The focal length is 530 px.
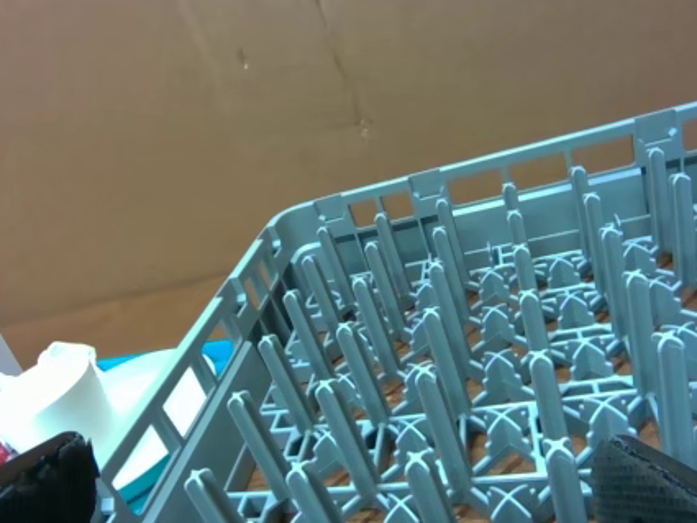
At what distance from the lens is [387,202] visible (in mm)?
533

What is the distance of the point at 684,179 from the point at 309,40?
0.372 m

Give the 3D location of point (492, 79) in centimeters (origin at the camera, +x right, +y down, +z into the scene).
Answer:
(14.5, -18.3, 53.8)

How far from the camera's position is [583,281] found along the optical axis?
42.4 cm

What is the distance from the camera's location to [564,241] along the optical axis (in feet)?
1.541

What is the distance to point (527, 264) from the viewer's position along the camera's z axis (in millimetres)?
402

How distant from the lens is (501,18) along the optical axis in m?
0.511

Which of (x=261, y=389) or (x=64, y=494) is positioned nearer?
(x=64, y=494)

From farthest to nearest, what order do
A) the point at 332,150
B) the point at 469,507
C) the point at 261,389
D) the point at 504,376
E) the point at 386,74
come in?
the point at 332,150 → the point at 386,74 → the point at 261,389 → the point at 504,376 → the point at 469,507

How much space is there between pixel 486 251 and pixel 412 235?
0.229 ft

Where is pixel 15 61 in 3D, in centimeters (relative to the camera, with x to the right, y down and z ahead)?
(-39.9, -24.0, 63.2)

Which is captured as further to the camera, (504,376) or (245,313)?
(245,313)

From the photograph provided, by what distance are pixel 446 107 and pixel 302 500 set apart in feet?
1.450

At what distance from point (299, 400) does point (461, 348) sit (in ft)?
0.388

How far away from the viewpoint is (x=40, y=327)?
786mm

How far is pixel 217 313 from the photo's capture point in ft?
1.246

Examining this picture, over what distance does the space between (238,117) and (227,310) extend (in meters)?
0.299

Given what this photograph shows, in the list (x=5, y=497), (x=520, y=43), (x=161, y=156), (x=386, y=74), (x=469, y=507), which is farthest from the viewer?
(x=161, y=156)

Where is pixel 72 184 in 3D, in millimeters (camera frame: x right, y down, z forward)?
(-365, -102, 700)

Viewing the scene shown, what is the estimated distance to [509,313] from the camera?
0.400 meters

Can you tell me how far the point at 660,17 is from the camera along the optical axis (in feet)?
1.591

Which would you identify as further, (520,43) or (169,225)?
(169,225)

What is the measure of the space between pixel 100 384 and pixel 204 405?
4.32 inches
